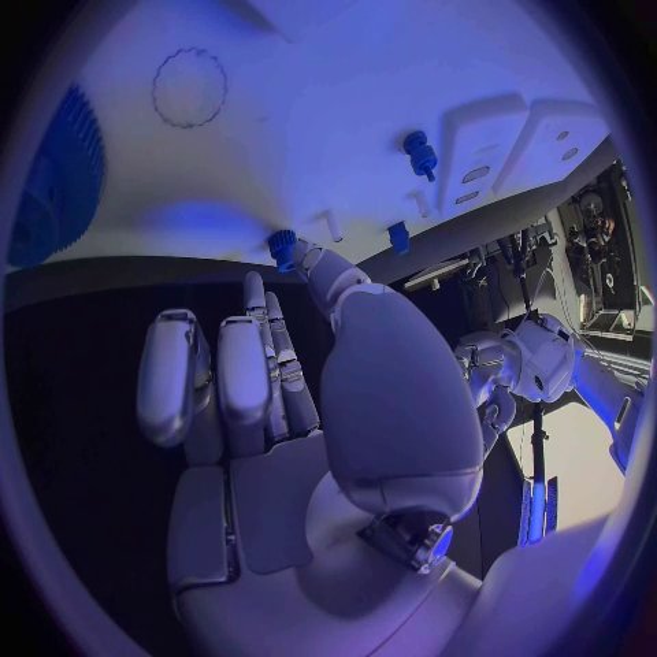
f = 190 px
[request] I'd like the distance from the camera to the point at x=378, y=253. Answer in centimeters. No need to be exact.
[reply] About 27 centimeters.
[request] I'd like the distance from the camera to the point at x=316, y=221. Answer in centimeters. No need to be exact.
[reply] About 13 centimeters.
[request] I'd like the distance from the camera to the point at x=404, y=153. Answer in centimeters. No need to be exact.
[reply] About 8 centimeters.
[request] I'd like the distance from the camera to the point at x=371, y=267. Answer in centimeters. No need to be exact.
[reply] About 33 centimeters.
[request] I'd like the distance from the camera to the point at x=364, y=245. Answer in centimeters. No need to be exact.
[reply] About 21 centimeters.
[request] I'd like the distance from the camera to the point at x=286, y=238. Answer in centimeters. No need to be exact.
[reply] About 12 centimeters.
